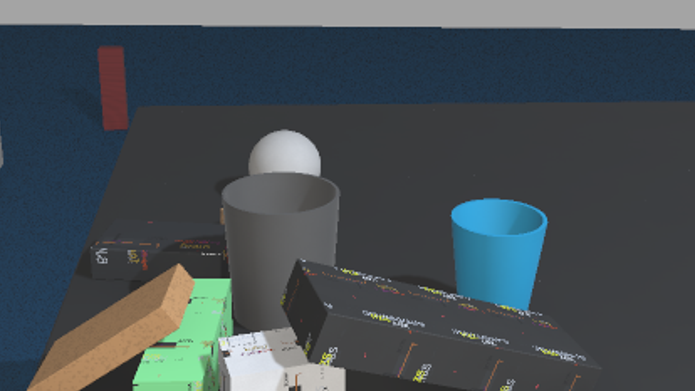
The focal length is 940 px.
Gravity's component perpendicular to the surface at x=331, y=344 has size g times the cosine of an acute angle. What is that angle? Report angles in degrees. 90 deg.
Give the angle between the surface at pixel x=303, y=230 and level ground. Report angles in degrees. 87 deg.
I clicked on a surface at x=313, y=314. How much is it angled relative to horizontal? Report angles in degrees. 69 deg.
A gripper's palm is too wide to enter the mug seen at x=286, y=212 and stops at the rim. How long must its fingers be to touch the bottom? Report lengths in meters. 0.090 meters.
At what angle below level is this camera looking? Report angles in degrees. 22 deg.
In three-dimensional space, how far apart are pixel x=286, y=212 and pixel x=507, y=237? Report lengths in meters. 0.177 meters.
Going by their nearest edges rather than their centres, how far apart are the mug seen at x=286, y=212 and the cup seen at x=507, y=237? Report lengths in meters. 0.079 meters.
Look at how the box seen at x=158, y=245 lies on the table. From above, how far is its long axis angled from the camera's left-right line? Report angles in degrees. 6 deg.
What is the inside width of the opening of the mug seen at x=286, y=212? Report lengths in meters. 0.077 meters.
